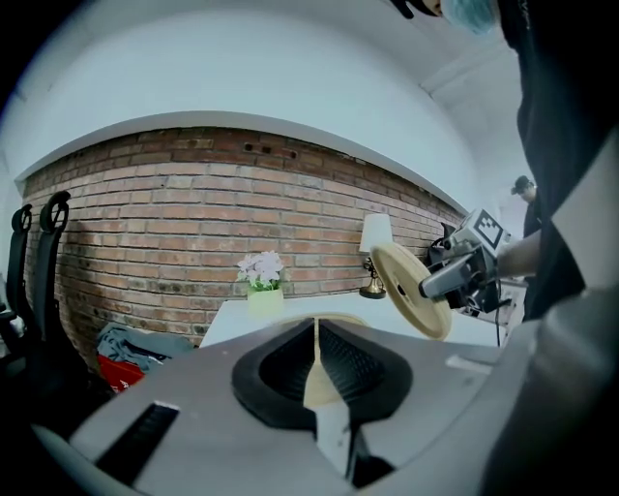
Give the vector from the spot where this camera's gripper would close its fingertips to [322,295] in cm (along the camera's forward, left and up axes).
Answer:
(54.8, -4.2, -17.4)

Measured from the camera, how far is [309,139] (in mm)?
558

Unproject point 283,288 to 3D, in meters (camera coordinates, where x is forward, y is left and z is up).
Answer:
(0.600, 0.118, -0.175)

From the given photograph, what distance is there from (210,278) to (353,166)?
0.858m

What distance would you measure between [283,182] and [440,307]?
636 millimetres

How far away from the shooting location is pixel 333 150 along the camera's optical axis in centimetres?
66.6

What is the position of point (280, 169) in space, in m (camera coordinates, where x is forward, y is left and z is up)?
(0.580, 0.133, 0.337)

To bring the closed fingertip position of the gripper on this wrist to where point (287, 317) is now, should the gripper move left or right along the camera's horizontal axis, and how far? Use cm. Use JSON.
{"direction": "left", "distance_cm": 8.6}

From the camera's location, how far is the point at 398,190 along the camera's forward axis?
2.780 feet

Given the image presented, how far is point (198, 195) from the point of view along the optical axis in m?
0.467

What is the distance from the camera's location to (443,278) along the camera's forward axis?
0.152m

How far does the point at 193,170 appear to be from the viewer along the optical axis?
0.452 meters

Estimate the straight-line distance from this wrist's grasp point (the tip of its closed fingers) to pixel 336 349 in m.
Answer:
0.030

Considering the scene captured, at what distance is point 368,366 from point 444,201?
175.3 cm

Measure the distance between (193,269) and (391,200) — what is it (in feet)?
3.534

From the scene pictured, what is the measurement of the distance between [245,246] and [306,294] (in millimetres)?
334

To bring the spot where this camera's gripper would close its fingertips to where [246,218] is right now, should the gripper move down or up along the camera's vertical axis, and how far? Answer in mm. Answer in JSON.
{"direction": "up", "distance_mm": 166}

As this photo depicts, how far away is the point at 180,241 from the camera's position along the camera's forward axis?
448 millimetres

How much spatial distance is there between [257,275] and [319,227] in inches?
13.86

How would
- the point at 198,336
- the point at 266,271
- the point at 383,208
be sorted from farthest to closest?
the point at 383,208 > the point at 198,336 > the point at 266,271

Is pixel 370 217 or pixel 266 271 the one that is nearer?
pixel 266 271

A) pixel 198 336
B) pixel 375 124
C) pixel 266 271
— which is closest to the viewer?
pixel 266 271

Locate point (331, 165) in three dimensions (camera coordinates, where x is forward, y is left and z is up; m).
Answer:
(0.664, -0.096, 0.405)

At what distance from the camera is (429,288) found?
15.7cm

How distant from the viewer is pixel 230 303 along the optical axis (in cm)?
49.1

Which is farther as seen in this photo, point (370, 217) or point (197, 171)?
point (370, 217)
